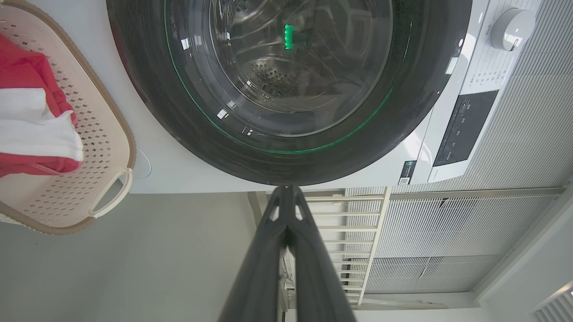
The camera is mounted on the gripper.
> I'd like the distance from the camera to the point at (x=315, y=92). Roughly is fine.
38 centimetres.
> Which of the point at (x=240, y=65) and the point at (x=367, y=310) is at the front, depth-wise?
The point at (x=240, y=65).
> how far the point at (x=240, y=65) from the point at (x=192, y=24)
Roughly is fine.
9 centimetres.
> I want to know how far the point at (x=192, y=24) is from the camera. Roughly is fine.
32 centimetres.
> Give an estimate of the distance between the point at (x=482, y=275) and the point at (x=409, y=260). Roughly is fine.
82 centimetres.
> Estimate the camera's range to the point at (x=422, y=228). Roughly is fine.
191 centimetres.
